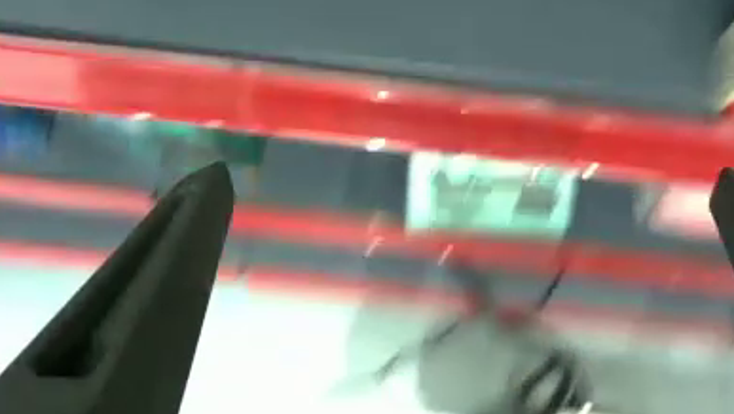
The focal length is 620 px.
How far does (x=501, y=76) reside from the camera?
28.8 centimetres

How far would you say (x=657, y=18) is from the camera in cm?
29.1

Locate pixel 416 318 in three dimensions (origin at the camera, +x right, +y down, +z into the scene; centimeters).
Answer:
(8.9, 19.4, 108.8)

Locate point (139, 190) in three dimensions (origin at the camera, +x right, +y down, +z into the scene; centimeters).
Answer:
(-23.8, -1.7, 69.0)

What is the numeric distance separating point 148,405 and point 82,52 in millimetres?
259

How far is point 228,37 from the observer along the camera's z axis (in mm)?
301

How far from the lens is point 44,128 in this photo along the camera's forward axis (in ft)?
2.27

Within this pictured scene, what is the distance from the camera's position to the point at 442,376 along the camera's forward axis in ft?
3.54

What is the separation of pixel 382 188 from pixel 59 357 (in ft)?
1.94

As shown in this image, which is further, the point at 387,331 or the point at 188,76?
the point at 387,331

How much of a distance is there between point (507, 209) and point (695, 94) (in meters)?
0.36

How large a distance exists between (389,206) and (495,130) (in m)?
0.38

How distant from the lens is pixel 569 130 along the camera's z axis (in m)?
0.29

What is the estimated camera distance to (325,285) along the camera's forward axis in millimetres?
1076

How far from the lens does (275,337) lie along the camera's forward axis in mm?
1081

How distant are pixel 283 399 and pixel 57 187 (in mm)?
546

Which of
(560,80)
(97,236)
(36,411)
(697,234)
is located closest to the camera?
(36,411)

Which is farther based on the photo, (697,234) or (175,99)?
(697,234)

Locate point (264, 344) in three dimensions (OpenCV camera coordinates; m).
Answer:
(-0.169, 0.233, 1.079)

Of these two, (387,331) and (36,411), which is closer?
(36,411)

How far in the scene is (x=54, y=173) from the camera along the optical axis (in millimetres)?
695

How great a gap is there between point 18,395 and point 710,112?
0.29 m

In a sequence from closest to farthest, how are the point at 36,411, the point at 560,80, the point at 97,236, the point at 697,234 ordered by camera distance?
the point at 36,411
the point at 560,80
the point at 697,234
the point at 97,236
